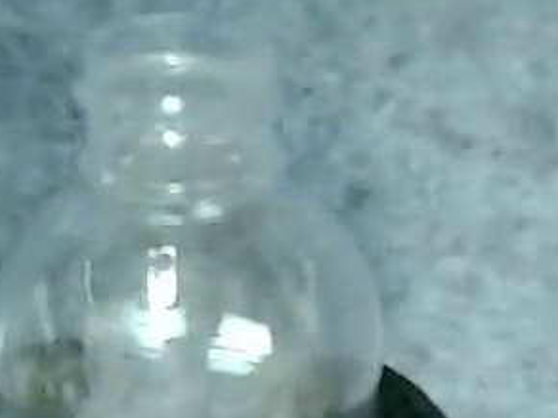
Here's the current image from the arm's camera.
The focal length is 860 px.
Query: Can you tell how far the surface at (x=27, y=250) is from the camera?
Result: Maybe 11.0 centimeters.
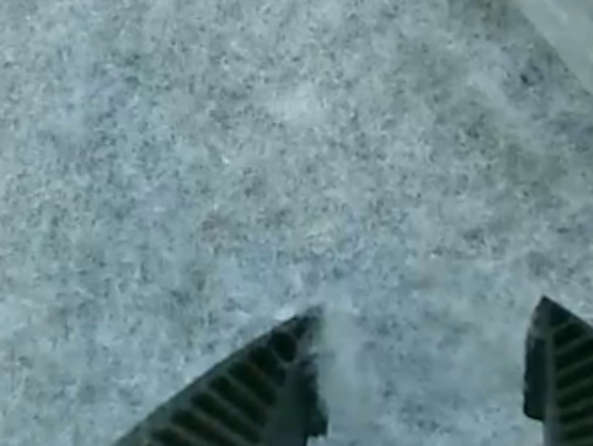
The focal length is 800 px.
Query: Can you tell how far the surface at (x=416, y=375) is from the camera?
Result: Maybe 14.6 centimeters.
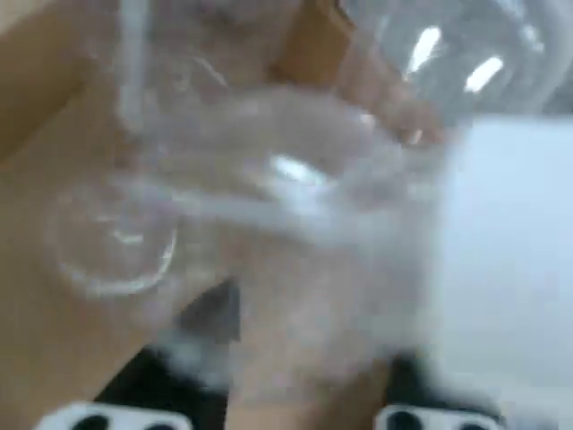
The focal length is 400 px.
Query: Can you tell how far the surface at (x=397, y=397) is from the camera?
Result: Maybe 9.0 centimeters.
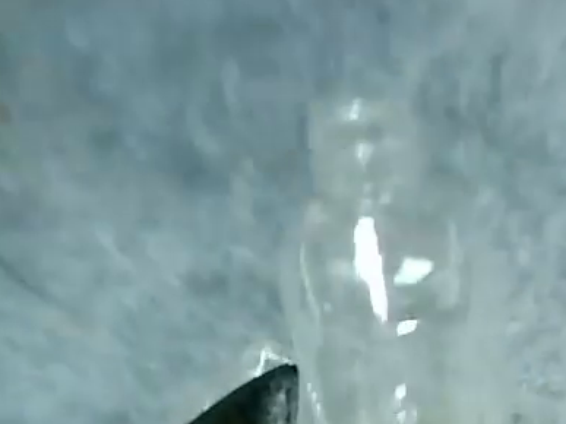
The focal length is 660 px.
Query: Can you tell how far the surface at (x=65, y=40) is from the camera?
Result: Maybe 15.2 centimeters.
